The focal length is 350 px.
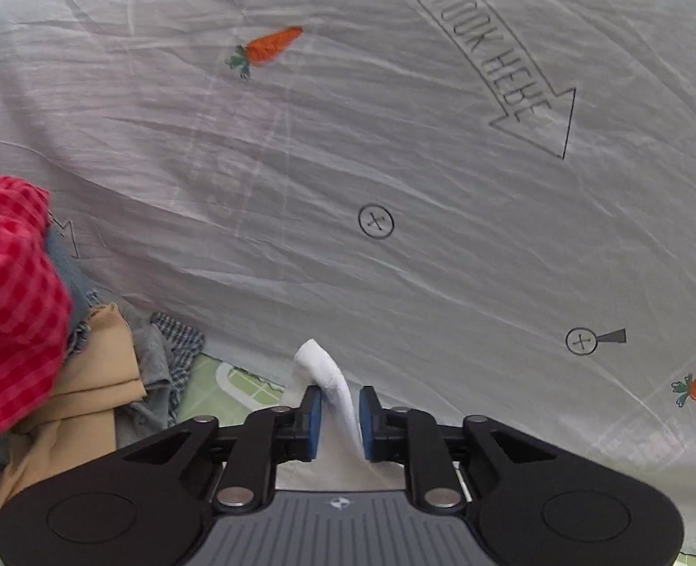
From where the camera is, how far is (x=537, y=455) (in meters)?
0.07

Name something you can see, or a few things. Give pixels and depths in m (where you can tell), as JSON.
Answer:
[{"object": "red checked cloth", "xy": [5, 299]}, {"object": "large white shirt", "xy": [292, 181], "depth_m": 0.281}, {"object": "tan garment", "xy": [90, 393], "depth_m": 0.228}]

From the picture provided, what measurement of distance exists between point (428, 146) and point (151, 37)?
11.38 inches

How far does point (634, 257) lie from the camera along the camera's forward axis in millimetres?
183

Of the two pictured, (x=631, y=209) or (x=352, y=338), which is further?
(x=352, y=338)

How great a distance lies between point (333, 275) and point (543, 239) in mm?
173

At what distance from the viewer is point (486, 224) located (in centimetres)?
23.3

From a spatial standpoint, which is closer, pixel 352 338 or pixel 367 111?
pixel 367 111

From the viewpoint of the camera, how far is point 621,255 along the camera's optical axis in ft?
0.62

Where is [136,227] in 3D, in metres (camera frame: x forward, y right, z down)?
(0.328, -0.227, -0.065)

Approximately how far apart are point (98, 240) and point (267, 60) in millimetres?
277

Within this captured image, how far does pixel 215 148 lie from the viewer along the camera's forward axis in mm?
287

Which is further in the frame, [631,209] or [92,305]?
[92,305]

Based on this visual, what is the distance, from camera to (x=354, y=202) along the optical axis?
270 mm

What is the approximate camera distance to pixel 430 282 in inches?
10.67

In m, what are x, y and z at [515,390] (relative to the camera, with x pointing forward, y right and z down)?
(0.273, 0.147, 0.091)

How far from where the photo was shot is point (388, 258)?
278 millimetres

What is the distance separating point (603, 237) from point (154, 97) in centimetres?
39.6
